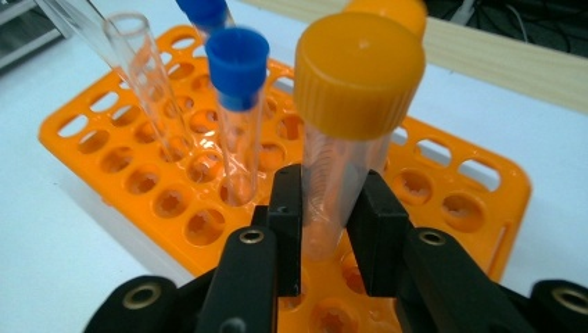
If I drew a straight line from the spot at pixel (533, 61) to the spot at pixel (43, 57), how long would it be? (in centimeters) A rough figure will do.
46 cm.
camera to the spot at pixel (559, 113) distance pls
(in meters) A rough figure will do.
0.21 m.
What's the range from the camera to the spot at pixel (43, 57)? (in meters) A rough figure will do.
0.30 m.
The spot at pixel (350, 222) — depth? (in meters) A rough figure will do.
0.09 m.
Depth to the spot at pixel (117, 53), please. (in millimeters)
109 mm.
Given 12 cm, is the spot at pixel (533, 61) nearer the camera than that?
No.
